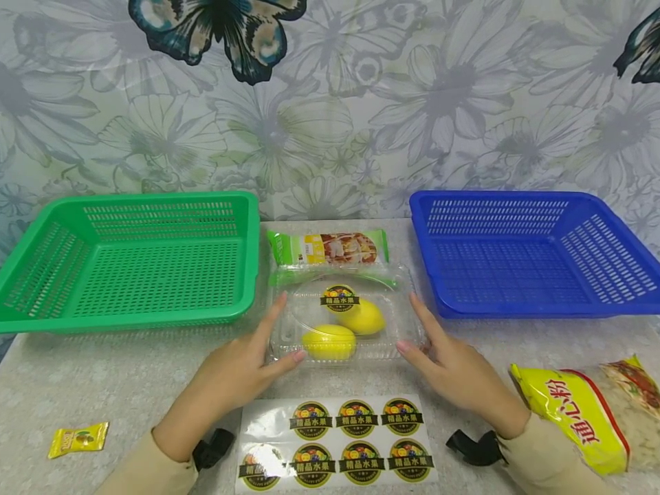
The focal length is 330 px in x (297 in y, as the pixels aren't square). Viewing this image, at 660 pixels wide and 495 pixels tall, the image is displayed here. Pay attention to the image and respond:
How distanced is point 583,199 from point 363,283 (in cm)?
42.4

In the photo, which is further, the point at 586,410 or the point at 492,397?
the point at 586,410

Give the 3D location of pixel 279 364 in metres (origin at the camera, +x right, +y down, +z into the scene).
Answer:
(-0.060, 0.152, 0.386)

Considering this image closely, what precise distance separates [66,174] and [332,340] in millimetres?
532

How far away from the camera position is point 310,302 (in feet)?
1.81

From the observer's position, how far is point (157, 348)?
18.97 inches

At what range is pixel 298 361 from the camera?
1.296 ft

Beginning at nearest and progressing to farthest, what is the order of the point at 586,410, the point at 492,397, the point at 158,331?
the point at 492,397, the point at 586,410, the point at 158,331

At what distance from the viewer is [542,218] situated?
2.102 ft

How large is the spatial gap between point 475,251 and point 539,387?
273mm

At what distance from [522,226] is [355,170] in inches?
13.64

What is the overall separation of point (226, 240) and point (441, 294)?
0.40 meters

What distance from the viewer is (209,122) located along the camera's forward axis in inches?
19.48

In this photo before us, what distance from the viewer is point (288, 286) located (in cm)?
54.7

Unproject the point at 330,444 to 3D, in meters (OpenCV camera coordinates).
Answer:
(0.001, 0.272, 0.411)

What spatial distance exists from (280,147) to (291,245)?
0.600ft

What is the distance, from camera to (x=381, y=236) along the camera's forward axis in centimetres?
62.5

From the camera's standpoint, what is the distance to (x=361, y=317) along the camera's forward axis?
1.567 feet

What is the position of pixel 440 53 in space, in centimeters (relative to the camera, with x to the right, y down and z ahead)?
(13.9, -27.4, 42.2)

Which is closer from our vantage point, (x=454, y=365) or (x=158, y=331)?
(x=454, y=365)

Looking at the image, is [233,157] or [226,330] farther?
[233,157]

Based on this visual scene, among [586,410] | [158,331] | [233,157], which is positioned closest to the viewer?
[586,410]

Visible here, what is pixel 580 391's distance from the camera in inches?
16.96
